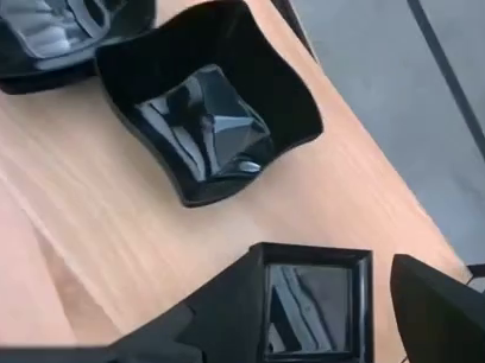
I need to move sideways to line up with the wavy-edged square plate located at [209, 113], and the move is 2 in to the left.
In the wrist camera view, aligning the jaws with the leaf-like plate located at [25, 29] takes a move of 5 in to the left and 3 in up.
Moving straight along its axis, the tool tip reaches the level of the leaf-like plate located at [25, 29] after 4 in.
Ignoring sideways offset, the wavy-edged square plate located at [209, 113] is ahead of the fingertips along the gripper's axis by 5 in.
